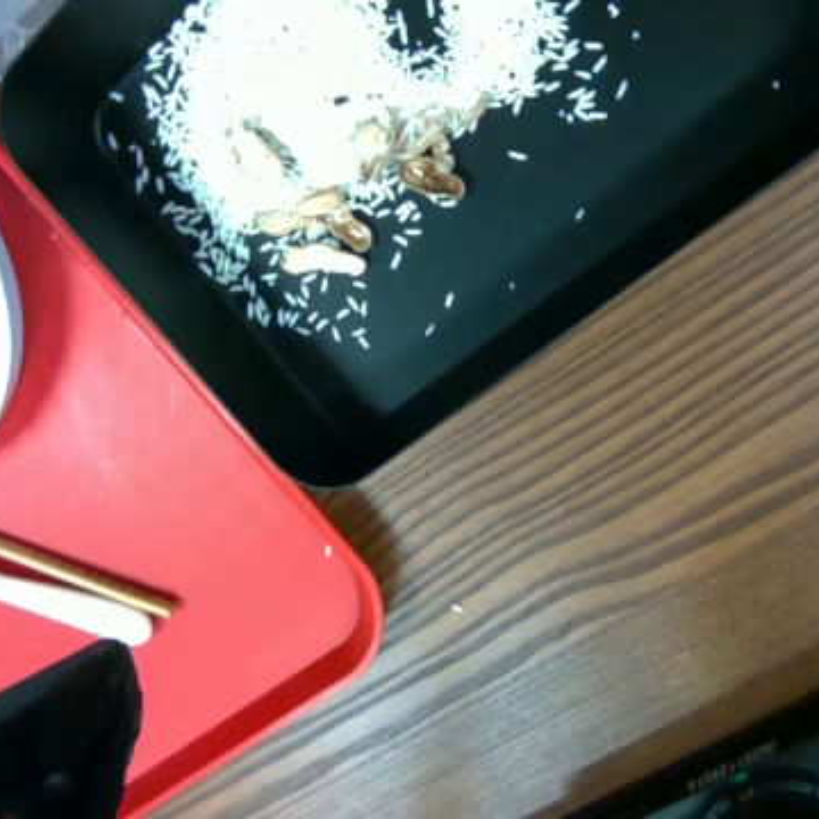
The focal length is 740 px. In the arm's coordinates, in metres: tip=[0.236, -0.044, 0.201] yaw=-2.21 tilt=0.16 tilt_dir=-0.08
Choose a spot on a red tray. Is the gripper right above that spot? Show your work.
Red tray: at (117, 476)
Where the gripper would land: (536, 362)
Error right in the image: about -0.192 m
Error up in the image: about -0.068 m
Image right, in the arm's axes = (cos(yaw), sin(yaw)) = (cos(-2.21), sin(-2.21)) = (-0.597, -0.803)
Image up, in the arm's axes = (-sin(yaw), cos(yaw)) = (0.803, -0.597)
Move = error right * image right + error up * image up = -0.192 * (-0.597, -0.803) + (-0.068) * (0.803, -0.597) = (0.060, 0.195) m
Target = tip + move = (0.236, -0.044) + (0.060, 0.195) = (0.296, 0.151) m
Length of the move = sqrt(0.060^2 + 0.195^2) = 0.204 m
Lined up (within 0.02 m)? 0.204 >= 0.02, so no
